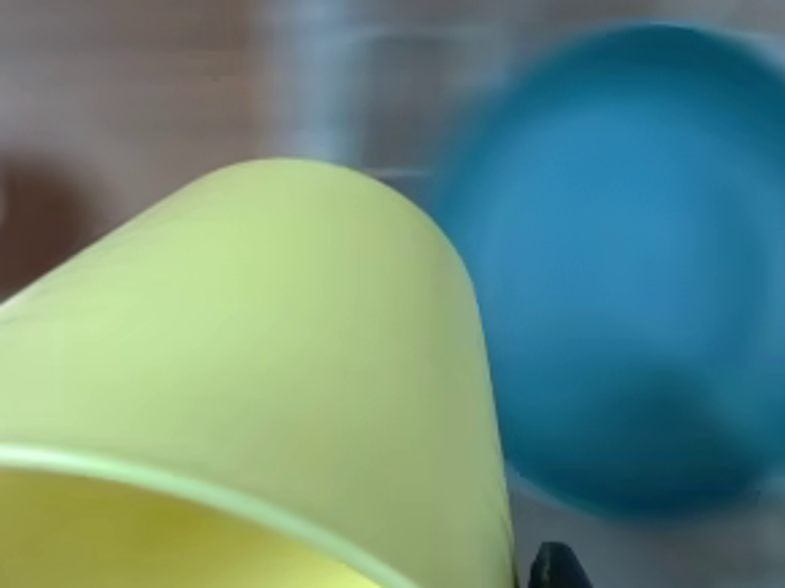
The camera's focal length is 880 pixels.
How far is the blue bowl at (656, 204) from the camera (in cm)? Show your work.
Physical span ≈ 20.2 cm
Edge pixels: (603, 34), (740, 499)
Span in pixels = √((740 − 603)² + (499 − 34)²) = 485 px
Distance = focal length × physical span ÷ span in pixels = 880 × 20.2 ÷ 485 = 36.7 cm
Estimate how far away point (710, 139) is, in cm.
38.3
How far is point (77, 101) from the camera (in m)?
0.390
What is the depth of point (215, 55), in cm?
40.4
